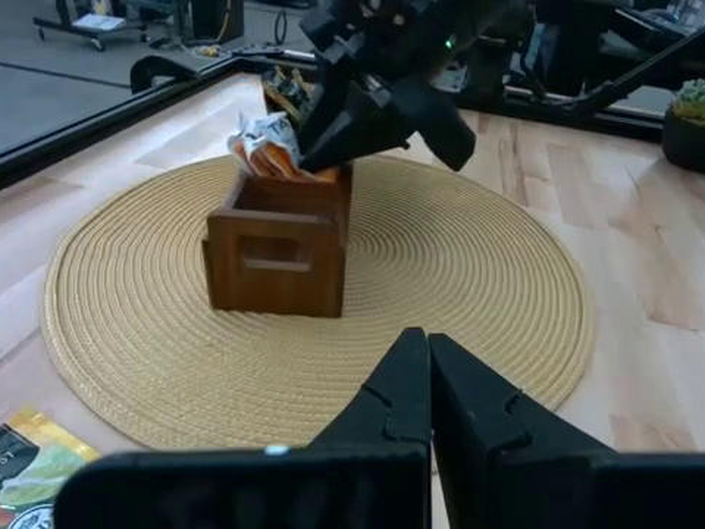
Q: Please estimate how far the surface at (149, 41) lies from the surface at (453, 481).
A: 377.2 cm
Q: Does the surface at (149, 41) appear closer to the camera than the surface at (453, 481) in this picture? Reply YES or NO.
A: NO
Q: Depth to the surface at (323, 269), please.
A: 27.7 cm
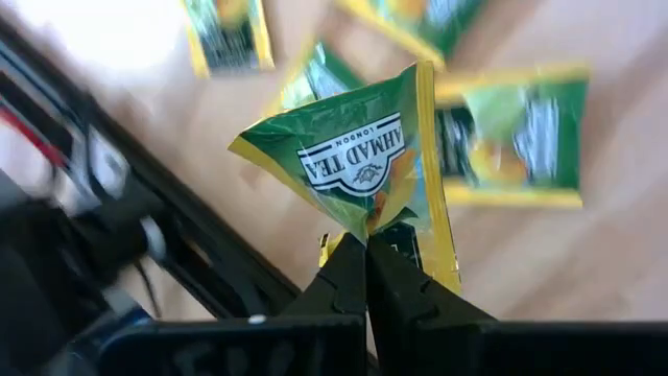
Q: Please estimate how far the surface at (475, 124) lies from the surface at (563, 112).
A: 4.0 cm
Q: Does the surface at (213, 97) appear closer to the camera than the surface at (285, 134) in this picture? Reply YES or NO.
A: NO
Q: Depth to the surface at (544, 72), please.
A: 15.9 cm
